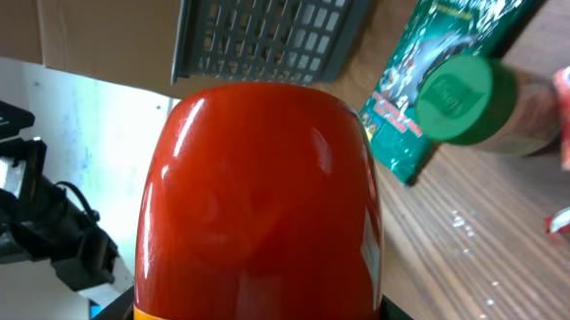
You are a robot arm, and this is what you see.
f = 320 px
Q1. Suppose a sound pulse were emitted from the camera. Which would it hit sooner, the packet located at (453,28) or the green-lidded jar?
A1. The green-lidded jar.

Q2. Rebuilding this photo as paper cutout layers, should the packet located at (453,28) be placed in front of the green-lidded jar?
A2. No.

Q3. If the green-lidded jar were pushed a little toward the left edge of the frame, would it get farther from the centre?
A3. No.

